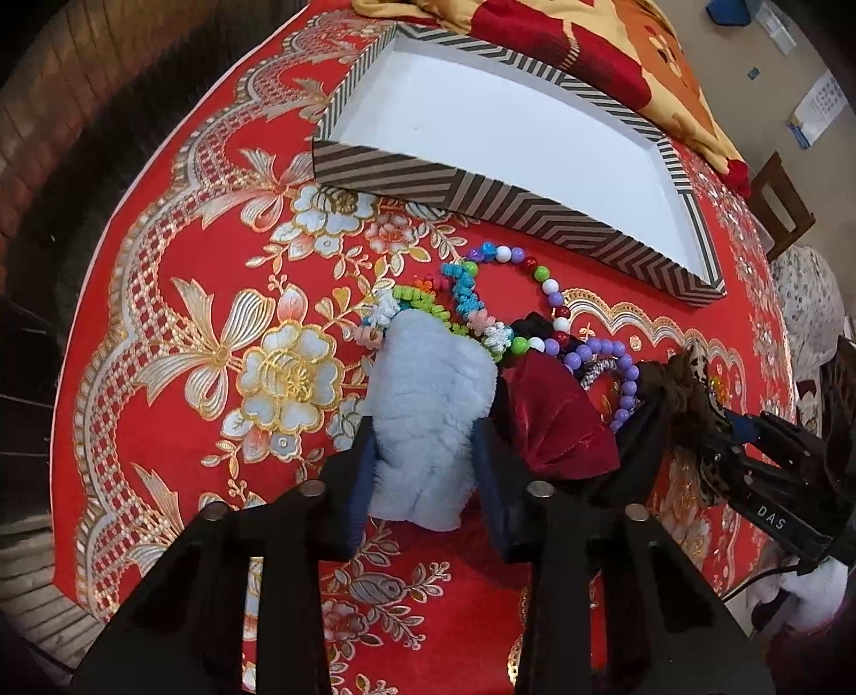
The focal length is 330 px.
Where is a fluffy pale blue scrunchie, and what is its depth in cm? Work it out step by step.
Location: (432, 384)
Edge pixels: (403, 520), (445, 326)
Size in the image = √((445 − 403)² + (520 − 326)²) = 198 px
Physical size ≈ 7.5 cm
Distance from the camera = focal length × physical size / size in the image = 330 × 7.5 / 198 = 12.5 cm
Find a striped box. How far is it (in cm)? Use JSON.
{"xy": [354, 167], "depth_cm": 15.4}
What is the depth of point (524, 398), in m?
0.14
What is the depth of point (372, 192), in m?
0.17
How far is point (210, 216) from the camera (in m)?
0.15
